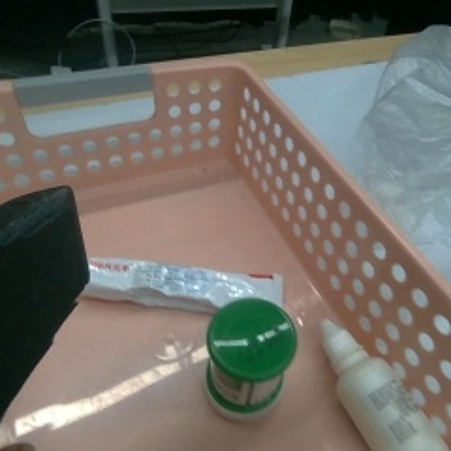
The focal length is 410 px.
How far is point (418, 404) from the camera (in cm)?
20.4
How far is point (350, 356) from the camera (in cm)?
20.9
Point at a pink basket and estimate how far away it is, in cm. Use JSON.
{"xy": [207, 183], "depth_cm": 31.3}
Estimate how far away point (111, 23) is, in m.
1.408
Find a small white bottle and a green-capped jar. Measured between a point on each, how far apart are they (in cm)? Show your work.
Small white bottle: pixel (391, 423), depth ≈ 18.5 cm
Green-capped jar: pixel (250, 335), depth ≈ 17.6 cm
Difference across the image ≈ 7.7 cm
Depth difference = 18.5 − 17.6 = 0.9 cm
Straight-line distance = √(difference across the image² + depth difference²) = √(7.7² + 0.9²) = 7.8 cm
